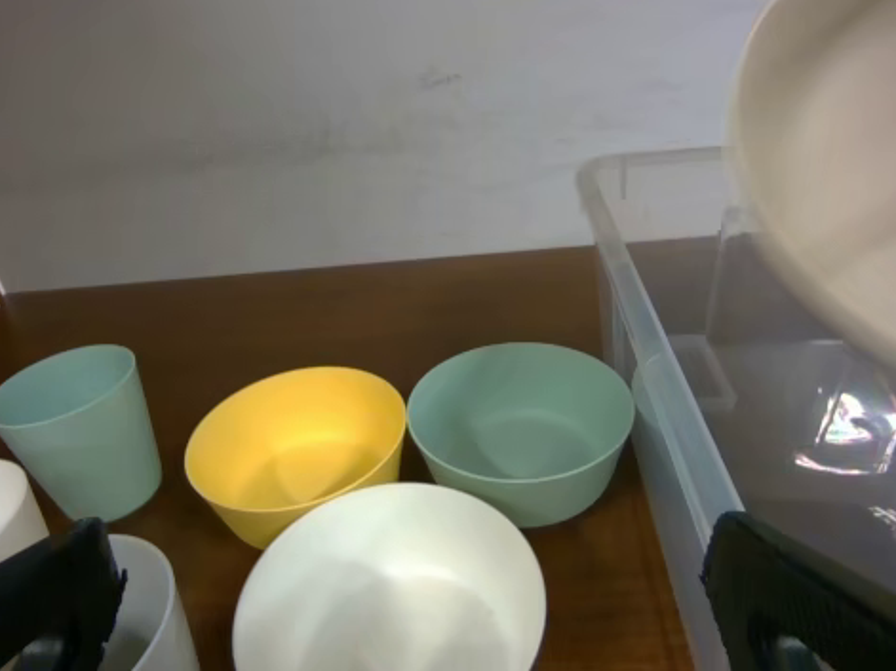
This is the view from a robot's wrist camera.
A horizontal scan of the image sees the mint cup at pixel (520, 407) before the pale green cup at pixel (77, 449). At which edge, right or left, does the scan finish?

left

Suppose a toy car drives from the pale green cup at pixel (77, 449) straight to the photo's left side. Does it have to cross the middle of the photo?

no

